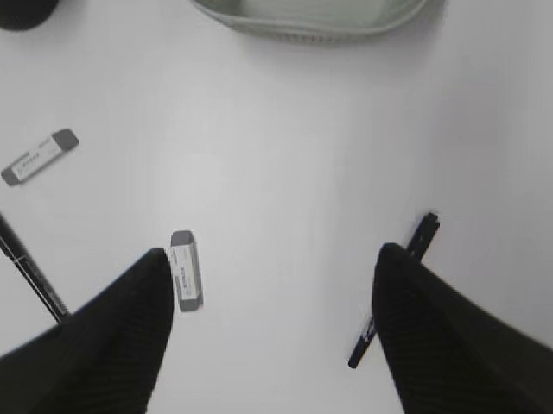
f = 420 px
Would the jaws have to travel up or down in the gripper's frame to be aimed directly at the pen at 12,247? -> Down.
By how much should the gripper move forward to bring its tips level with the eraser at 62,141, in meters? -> ~0.219 meters.
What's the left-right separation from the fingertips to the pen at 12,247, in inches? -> Left: 8.2 inches.
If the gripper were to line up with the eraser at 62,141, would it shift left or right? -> Left.
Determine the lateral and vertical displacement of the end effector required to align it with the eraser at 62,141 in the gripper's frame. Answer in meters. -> Left: 0.158 meters, down: 0.028 meters.
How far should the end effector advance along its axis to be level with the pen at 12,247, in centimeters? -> ~20.0 centimeters.
